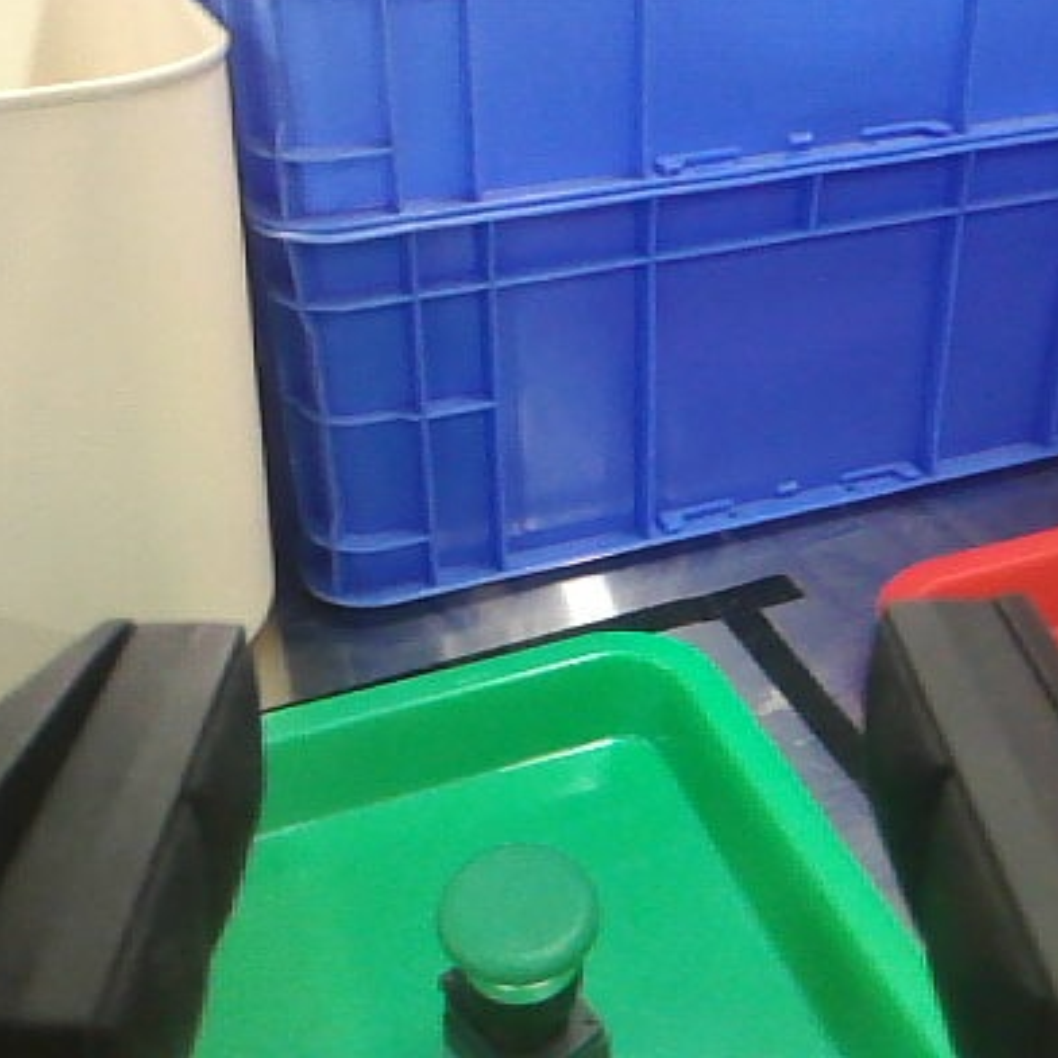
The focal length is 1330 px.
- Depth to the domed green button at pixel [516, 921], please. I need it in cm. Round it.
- ~30 cm
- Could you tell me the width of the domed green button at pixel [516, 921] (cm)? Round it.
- ~3 cm
